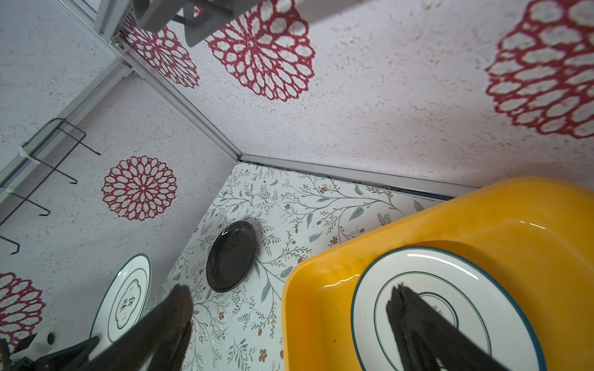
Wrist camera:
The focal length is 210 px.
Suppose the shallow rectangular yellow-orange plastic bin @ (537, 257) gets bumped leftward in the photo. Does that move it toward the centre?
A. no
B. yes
B
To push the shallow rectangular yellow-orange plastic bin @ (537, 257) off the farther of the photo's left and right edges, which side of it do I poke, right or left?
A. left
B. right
B
